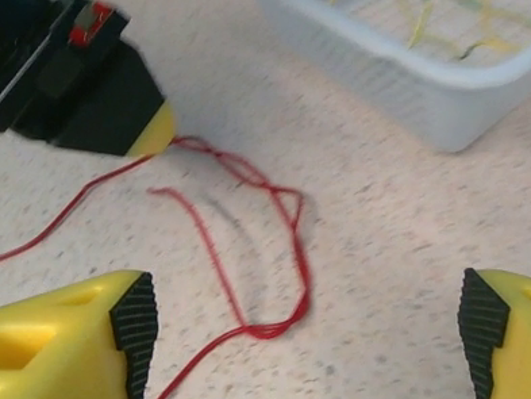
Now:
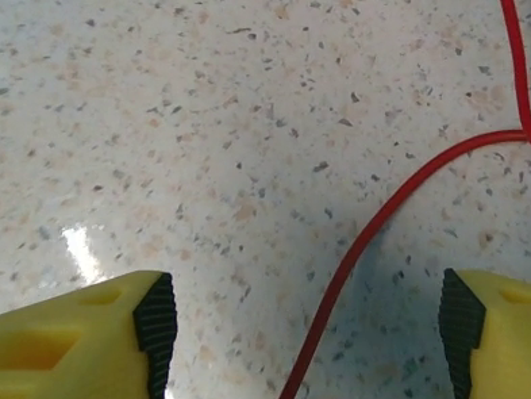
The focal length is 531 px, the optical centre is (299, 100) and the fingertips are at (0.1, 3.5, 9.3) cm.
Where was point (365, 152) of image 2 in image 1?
[169, 353]
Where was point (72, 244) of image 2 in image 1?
out of view
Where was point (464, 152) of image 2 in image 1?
[218, 344]
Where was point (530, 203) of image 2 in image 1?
[250, 365]
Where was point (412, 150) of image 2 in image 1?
[193, 348]
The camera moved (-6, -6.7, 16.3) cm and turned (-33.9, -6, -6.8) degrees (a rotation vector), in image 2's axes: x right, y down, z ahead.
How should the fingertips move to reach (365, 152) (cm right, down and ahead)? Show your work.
In image 1: (169, 353)
Lens distortion: small
Without the rotation = (169, 353) rotated by (33.9, 6, 6.8) degrees = (228, 8)
Shift in y = 8 - 152 = -144 px
Pixels from centre = 8 - 100 = -92 px
Depth = (focal length * move down - pixels from centre * move ahead) / shift = (531 * (-6.7) - (-92) * 16.3) / (-144) = (-3557.7 - (-1499.6)) / (-144) = -2058.1 / (-144) = 14.3 cm
Right of the camera = (x - centre x) * depth / focal length = (365 - 299) * 14.3 / 531 = 1.8 cm
Down from the camera = (y - centre y) * depth / focal length = (152 - 100) * 14.3 / 531 = 1.4 cm
Offset = (right, down, depth) - fingertips = (1.8, 1.4, 14.3) - (0.1, 3.5, 9.3) = (1.7, -2.1, 5.0) cm
Is that point where the fingertips would close? no
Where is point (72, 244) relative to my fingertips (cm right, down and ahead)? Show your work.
In image 1: out of view, so can't triangulate
Estimated depth ~ 14.8 cm
Right of the camera = (x - centre x) * depth / focal length = (72 - 299) * 14.8 / 531 = -6.3 cm
Down from the camera = (y - centre y) * depth / focal length = (244 - 100) * 14.8 / 531 = 4.0 cm
Offset = (right, down, depth) - fingertips = (-6.3, 4.0, 14.8) - (0.1, 3.5, 9.3) = (-6.4, 0.5, 5.5) cm
Is that point where the fingertips would close? no
